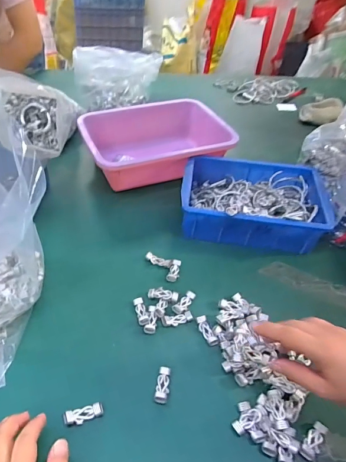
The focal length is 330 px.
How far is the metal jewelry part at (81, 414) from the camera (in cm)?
38.7
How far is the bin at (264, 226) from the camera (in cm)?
60.6
